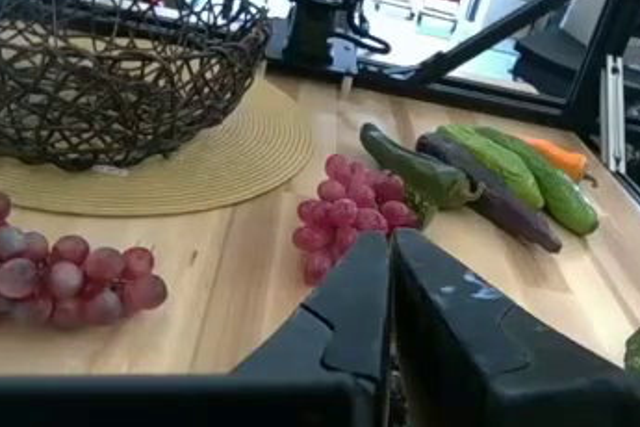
1. Should the gripper move right or left so that it ends up farther from the purple eggplant? Answer in JSON.
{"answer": "left"}
2. Will the fingertips go beyond the purple eggplant if the gripper is pushed forward 60 cm? Answer in JSON.
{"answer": true}
